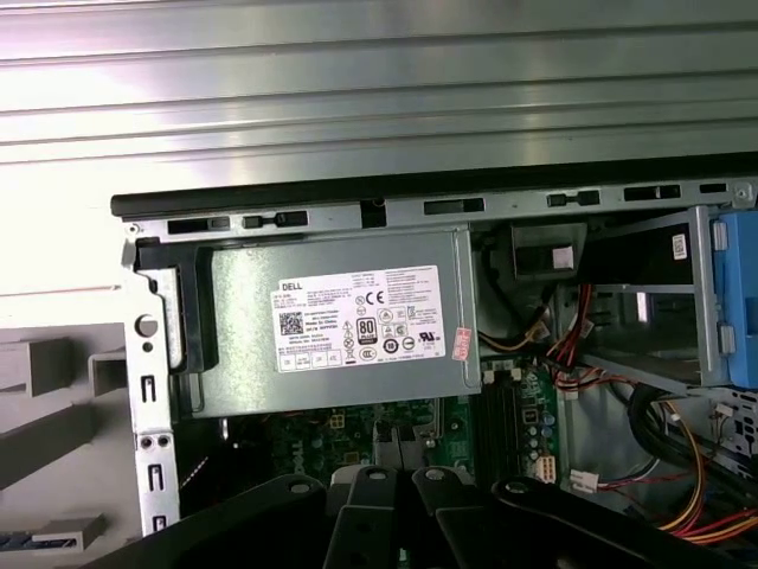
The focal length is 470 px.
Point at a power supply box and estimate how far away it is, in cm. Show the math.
Pixel: (345, 321)
Opposite edges: (216, 330), (474, 308)
Apparent span = √((474 − 216)² + (330 − 308)²) = 259 px
True span ≈ 11.8 cm
Depth = focal length × true span / apparent span = 470 × 11.8 / 259 = 21.4 cm
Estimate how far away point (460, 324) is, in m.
0.218
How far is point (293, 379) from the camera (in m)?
0.215
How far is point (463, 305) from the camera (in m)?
0.218
